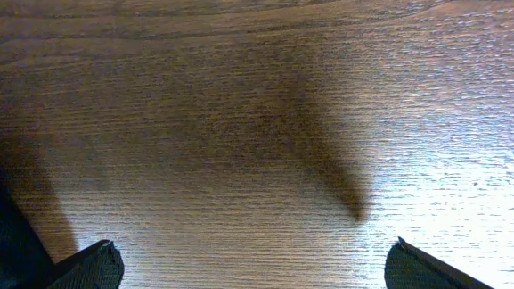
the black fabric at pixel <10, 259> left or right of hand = left
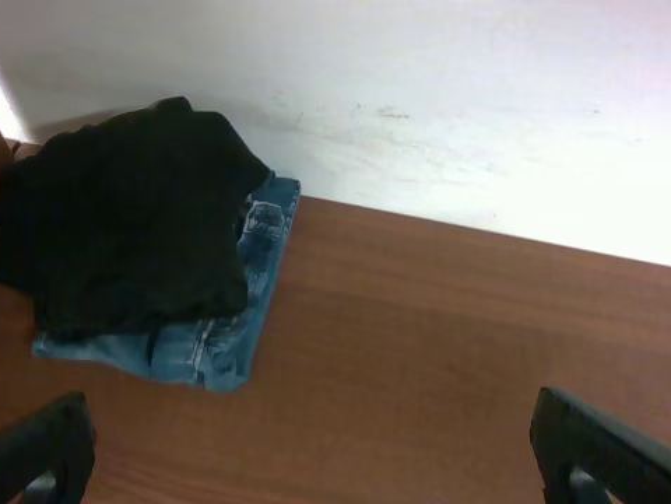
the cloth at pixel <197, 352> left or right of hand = left
